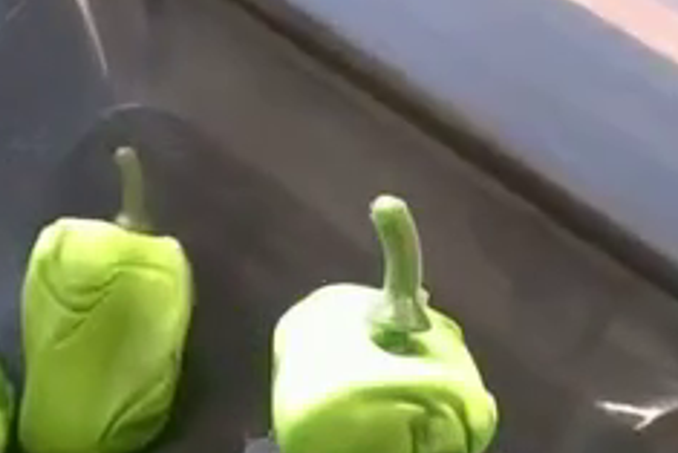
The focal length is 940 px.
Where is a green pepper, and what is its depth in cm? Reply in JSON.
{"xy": [385, 408], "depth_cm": 9.6}
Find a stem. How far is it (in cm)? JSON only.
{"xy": [399, 318], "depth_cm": 10.6}
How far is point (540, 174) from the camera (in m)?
0.168
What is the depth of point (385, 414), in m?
0.096
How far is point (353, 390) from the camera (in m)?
0.096
